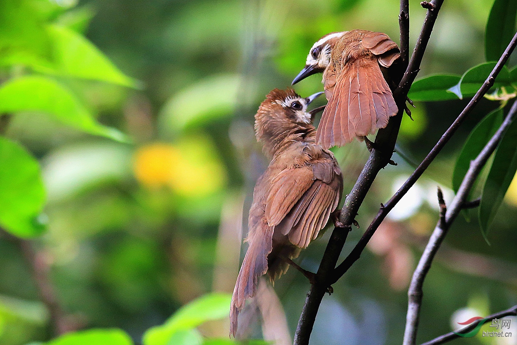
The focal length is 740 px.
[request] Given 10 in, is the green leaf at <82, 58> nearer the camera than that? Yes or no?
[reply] no
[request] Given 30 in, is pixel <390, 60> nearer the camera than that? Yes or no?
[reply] yes
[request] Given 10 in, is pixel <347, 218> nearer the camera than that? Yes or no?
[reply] no
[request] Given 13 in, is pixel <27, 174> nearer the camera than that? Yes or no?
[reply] no
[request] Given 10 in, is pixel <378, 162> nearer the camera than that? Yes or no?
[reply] no
